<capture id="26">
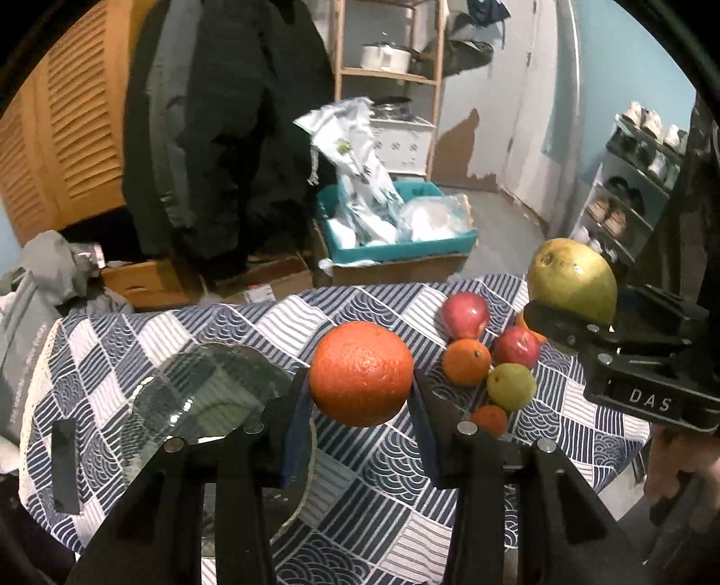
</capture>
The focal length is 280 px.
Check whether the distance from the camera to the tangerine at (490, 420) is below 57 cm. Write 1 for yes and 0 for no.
1
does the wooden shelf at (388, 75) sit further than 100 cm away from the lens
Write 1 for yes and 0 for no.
0
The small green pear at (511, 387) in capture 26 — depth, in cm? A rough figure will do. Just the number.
28
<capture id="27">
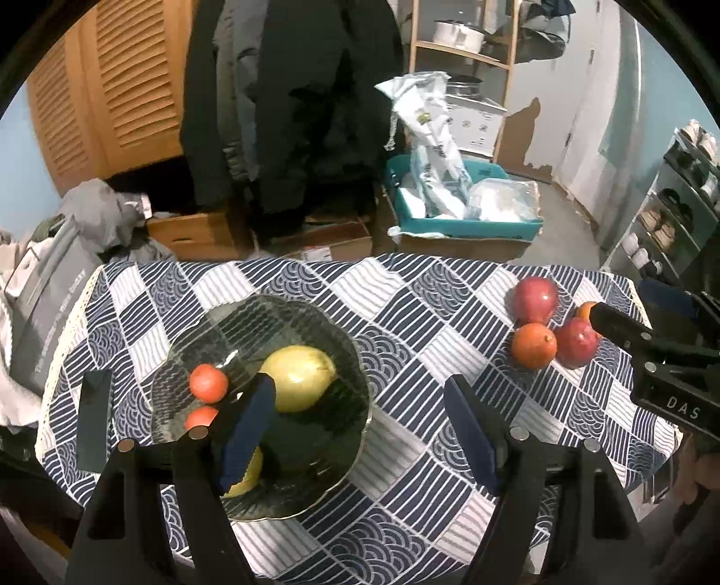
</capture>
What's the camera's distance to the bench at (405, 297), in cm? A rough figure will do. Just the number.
35
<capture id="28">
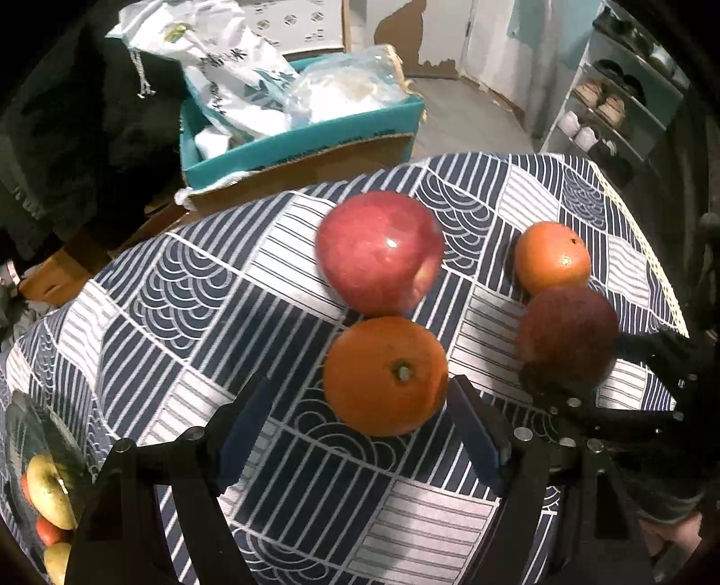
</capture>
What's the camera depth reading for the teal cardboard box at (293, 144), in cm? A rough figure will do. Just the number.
30
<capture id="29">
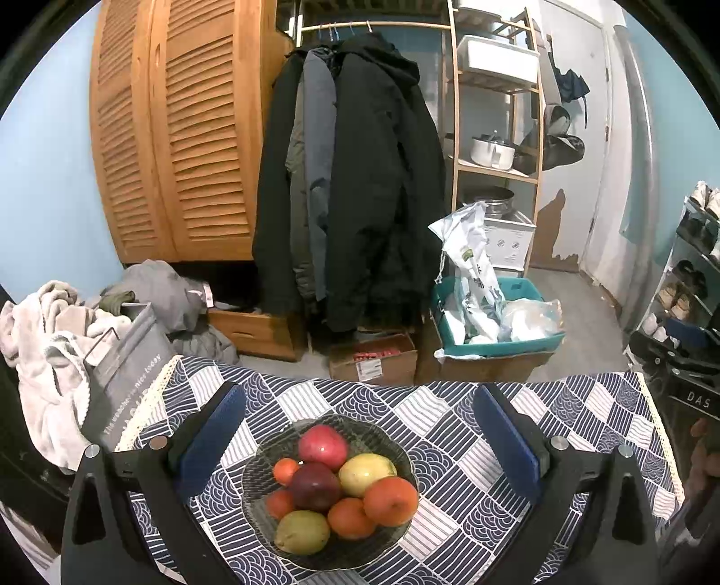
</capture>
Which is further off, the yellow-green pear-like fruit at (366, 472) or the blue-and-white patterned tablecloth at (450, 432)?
blue-and-white patterned tablecloth
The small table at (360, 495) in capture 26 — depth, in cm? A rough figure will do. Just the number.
22
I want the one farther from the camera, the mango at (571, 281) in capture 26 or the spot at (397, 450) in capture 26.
spot at (397, 450) in capture 26
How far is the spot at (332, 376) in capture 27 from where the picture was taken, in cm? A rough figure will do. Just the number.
26
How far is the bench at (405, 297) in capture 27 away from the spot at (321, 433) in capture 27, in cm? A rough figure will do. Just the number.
19
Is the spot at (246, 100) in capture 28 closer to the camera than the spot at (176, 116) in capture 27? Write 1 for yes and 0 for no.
1
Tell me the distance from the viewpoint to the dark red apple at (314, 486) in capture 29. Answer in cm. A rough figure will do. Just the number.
29
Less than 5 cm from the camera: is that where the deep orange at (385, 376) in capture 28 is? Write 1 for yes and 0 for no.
0
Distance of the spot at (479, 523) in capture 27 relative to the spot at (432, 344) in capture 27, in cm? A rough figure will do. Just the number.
22
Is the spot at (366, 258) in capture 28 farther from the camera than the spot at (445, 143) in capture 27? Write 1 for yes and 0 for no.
0
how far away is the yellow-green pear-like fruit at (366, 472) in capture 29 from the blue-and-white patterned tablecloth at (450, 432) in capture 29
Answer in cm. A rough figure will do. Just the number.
16
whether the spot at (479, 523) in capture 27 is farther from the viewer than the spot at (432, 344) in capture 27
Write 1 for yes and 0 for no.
0
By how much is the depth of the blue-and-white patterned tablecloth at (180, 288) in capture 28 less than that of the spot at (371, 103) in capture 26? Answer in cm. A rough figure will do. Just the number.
35
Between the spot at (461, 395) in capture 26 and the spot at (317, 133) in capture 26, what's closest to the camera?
spot at (461, 395) in capture 26
